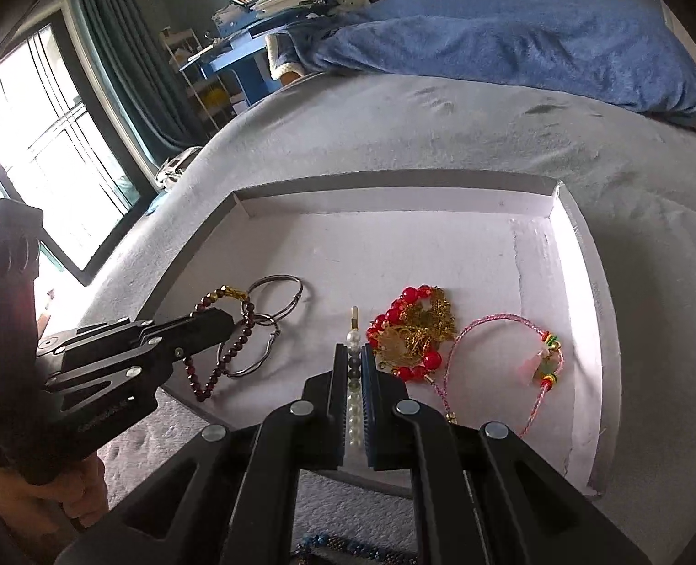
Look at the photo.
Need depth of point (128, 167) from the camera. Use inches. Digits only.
54.0
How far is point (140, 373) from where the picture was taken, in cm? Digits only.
8.6
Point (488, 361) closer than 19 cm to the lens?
Yes.
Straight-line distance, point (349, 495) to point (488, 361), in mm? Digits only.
95
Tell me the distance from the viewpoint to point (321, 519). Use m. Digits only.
0.099
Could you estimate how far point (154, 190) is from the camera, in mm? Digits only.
1588
